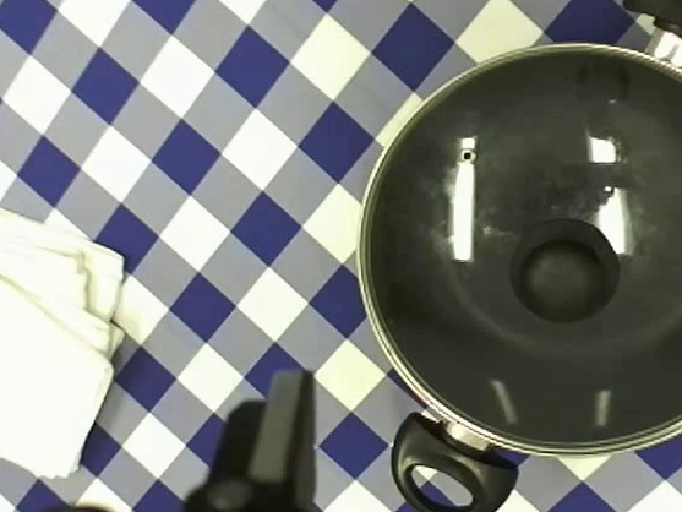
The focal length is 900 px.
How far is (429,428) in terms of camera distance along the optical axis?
23.81 inches

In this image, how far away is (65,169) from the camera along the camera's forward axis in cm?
73.4

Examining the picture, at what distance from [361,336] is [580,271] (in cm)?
25.7

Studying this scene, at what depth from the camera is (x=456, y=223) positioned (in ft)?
1.932

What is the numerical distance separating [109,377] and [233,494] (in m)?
0.649

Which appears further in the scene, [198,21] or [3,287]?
[3,287]

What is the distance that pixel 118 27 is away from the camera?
69.0 centimetres

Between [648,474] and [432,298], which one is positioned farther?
[648,474]

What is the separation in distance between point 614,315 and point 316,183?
9.30 inches

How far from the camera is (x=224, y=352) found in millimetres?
735

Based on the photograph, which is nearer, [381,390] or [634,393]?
[634,393]

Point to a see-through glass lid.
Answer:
(578, 241)

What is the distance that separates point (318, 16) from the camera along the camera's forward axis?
0.642m

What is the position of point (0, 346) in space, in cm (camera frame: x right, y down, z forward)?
(-27.8, 7.5, 74.9)

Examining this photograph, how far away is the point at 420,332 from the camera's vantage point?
60.1 cm

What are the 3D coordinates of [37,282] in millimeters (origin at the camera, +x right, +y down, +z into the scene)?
(-245, 22, 740)

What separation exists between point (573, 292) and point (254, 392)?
1.121ft

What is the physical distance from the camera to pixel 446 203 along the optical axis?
0.580m
